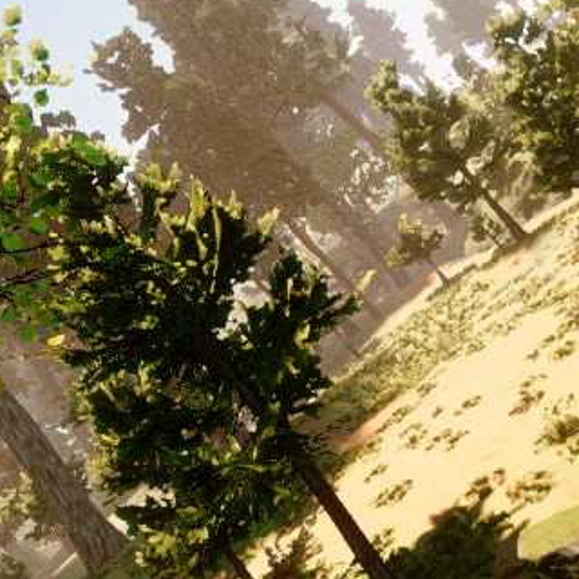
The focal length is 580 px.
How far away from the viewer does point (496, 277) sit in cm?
2689

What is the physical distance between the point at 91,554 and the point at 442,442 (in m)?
16.9

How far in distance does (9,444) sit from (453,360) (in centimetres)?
1887

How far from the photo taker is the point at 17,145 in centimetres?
643

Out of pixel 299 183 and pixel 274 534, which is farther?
pixel 299 183

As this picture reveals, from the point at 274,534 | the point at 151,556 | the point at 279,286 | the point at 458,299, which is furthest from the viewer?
the point at 458,299

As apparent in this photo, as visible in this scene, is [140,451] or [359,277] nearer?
[140,451]

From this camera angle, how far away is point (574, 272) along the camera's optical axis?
784 inches

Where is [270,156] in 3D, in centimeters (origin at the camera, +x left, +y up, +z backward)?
(171, 1127, -4758)

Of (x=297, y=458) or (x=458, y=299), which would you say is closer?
(x=297, y=458)

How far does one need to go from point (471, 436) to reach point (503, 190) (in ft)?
110

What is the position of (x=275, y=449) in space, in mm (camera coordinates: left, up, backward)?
(214, -2030, -7757)

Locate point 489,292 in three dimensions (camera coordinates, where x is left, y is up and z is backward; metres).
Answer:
(-8.66, 0.04, -26.63)

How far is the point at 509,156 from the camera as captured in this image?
29.1 m

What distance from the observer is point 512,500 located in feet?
31.8

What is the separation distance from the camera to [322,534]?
1432cm

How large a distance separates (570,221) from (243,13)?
121 feet

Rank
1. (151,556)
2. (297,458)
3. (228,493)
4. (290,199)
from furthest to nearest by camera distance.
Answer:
(290,199) → (151,556) → (228,493) → (297,458)

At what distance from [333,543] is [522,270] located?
16.7 m

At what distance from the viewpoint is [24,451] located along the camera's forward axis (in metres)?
24.9

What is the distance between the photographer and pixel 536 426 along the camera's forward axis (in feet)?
37.8

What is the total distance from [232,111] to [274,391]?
148 feet

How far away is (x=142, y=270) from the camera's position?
7738 millimetres
